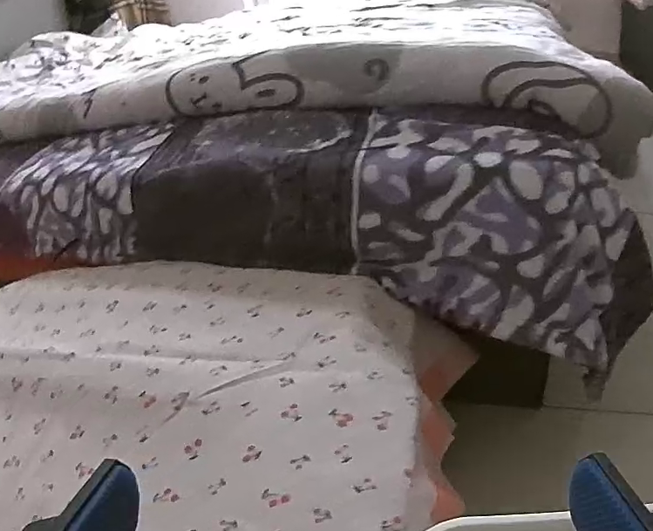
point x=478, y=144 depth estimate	51.6 centimeters
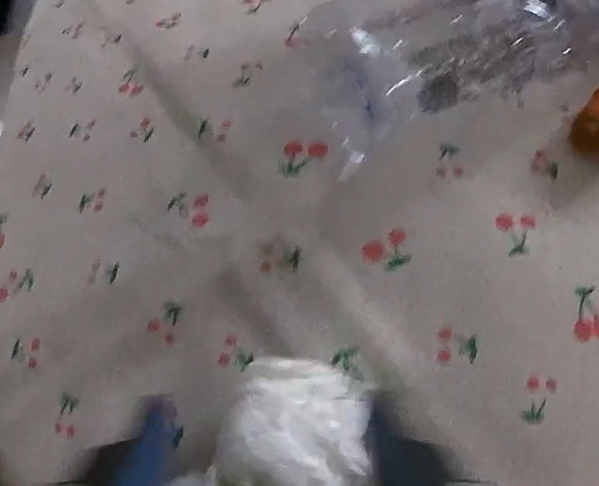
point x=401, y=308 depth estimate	12.7 centimeters
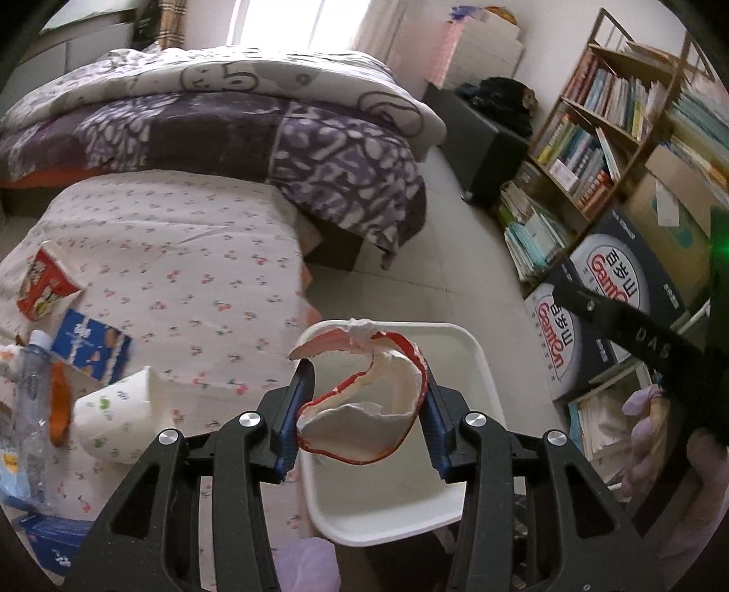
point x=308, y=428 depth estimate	9.1 centimeters
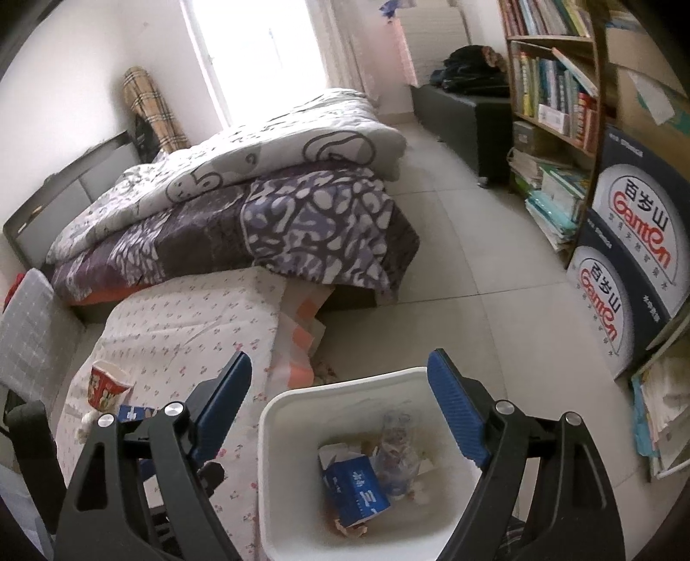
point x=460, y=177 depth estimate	109.2 centimeters
